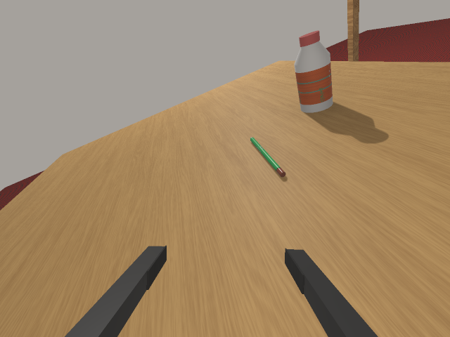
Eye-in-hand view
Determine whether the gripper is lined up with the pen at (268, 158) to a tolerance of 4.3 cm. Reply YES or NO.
NO
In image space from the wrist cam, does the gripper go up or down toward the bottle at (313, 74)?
up
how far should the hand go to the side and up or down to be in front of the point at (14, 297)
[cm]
25.4 cm left, 10.0 cm down
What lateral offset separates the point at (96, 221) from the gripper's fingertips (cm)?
20.4 cm left
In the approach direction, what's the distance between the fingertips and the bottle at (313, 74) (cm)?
19.9 cm
